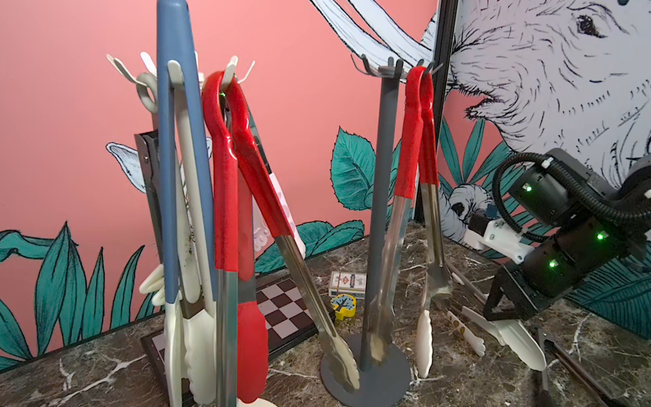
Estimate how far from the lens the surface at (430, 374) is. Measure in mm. 518 mm
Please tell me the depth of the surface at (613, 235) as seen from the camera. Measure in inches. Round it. 13 in
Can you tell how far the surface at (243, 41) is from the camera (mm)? 649 mm
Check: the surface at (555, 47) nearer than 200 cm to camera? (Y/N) Y
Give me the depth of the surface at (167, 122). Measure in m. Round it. 0.22 m
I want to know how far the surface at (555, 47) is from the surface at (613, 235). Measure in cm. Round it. 50 cm
